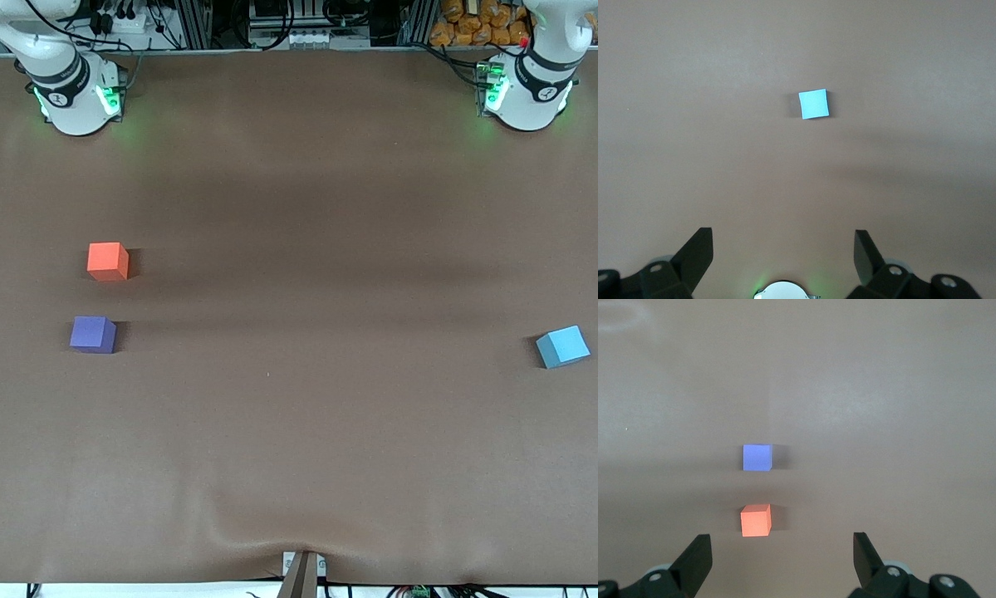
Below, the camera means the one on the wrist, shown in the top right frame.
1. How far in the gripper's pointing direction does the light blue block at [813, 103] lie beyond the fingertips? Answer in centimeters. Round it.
Approximately 40 centimeters.
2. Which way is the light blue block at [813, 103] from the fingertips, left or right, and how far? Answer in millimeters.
43 millimeters to the right, more or less.
